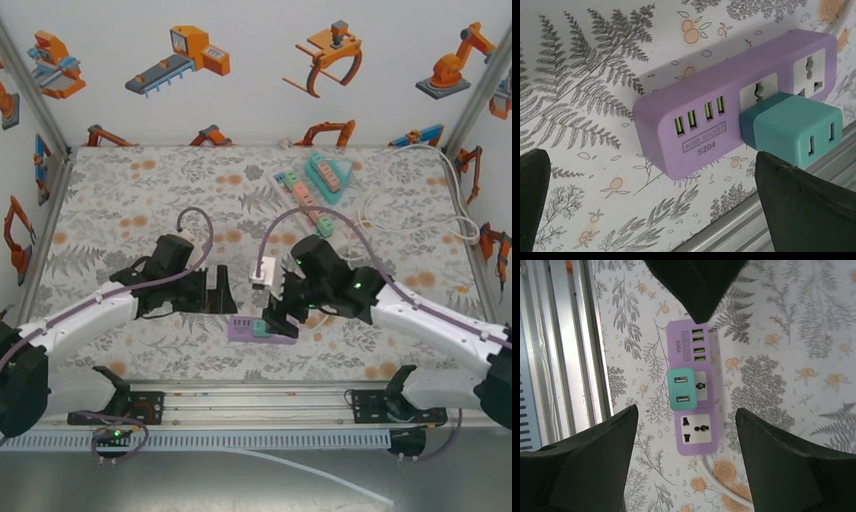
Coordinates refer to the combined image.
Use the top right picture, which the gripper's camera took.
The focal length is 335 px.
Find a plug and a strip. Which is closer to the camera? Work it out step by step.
Plug: at (792, 133), depth ≈ 18.3 cm
Strip: at (719, 110), depth ≈ 21.1 cm
Compare the depths: 18.3 < 21.1
Closer to the camera: plug
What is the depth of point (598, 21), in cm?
18.3
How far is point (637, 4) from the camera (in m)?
0.19
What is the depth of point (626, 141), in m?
0.22
